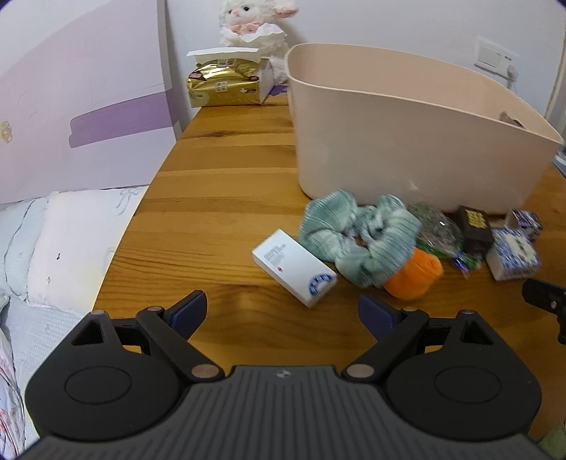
The beige plastic bin seen at [403, 125] stays where it is. Does the gold packet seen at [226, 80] need to be moved left or right to reach it?
Answer: Right
Seen in the photo, is the white plush lamb positioned left or right of the beige plastic bin seen at [403, 125]?
Answer: Left
Which direction on screen, down or up, brings the gold packet to the green knitted cloth seen at [333, 222]?
Answer: Down
Would a person carrying the white plush lamb over to the green knitted cloth seen at [333, 222] have to move it toward the right or the left side of the photo?
Answer: Right
Say whether the beige plastic bin seen at [403, 125] appears up or down from the white box seen at [293, 267] in the image.
Answer: Up
